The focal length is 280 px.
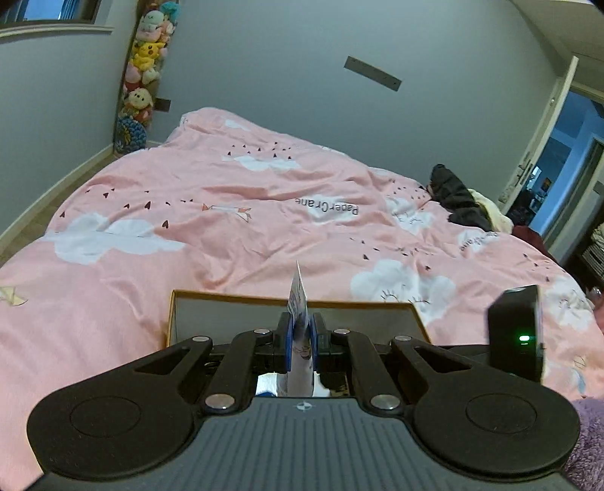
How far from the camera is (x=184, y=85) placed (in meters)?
1.525

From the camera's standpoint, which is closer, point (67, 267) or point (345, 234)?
point (67, 267)

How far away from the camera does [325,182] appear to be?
746 millimetres

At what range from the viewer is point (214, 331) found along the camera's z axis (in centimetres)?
30.9

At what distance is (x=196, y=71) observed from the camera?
58.17 inches

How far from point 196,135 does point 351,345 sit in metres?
0.896

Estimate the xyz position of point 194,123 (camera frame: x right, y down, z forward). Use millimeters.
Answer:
(-369, -438, 838)

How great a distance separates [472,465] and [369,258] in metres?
0.470

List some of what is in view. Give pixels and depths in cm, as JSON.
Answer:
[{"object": "lotion tube", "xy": [300, 302], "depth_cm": 13.4}, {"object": "orange cardboard box", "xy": [227, 297], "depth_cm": 26.9}, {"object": "pink bedspread", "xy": [227, 212], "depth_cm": 46.7}]

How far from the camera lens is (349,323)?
348 millimetres

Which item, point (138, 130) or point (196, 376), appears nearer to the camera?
point (196, 376)

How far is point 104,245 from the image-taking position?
0.285 m

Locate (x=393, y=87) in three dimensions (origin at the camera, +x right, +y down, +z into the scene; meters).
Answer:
(0.632, -1.151, 1.653)

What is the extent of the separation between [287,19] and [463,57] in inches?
51.06

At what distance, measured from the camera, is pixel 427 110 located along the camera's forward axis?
1.733m

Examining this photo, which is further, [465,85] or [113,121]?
[465,85]

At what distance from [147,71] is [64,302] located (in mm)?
1775

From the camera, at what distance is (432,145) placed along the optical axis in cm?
189.2
